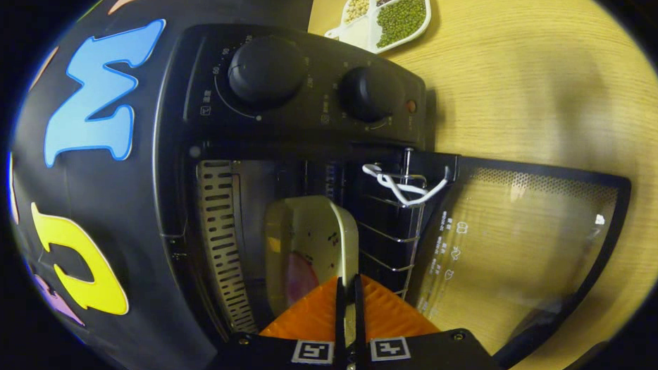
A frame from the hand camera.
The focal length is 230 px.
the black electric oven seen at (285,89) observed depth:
8.5 centimeters
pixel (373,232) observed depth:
15.5 centimeters
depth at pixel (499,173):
11.5 centimeters
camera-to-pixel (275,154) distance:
10.3 centimeters
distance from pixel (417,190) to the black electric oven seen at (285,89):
9.0 centimeters
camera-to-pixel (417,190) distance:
12.0 centimeters
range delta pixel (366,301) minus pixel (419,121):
-3.6 centimeters
